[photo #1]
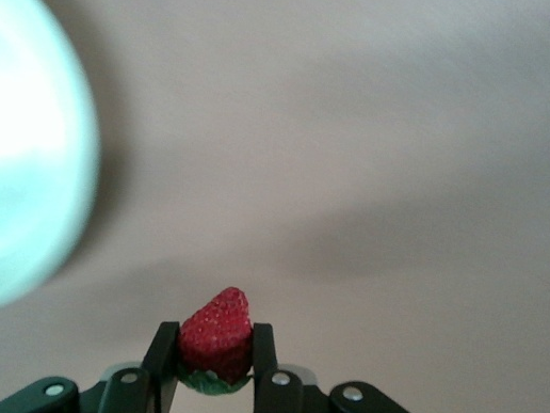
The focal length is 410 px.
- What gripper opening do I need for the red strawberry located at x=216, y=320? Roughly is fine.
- ~26 millimeters.
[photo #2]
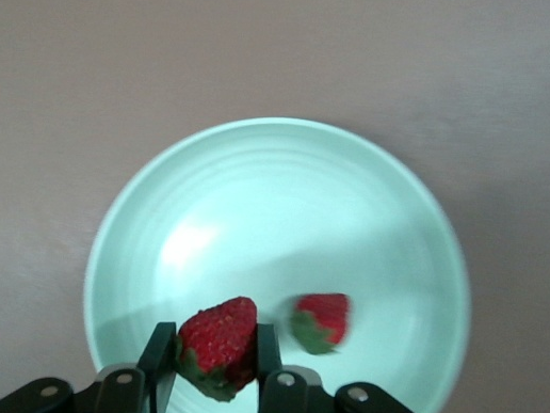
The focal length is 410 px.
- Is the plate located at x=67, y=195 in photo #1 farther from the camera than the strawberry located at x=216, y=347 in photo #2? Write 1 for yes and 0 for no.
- 1
